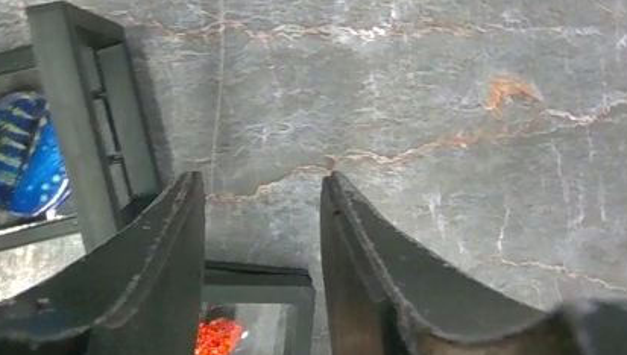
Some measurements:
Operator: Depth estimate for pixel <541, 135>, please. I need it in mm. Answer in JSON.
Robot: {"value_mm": 246}
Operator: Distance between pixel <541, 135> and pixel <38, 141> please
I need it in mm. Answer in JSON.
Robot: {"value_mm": 180}
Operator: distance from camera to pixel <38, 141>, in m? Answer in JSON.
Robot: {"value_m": 0.221}
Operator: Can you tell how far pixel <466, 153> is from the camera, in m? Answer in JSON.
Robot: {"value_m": 0.245}
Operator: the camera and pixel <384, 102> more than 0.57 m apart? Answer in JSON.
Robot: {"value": false}
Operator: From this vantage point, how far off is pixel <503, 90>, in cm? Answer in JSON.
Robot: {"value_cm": 24.3}
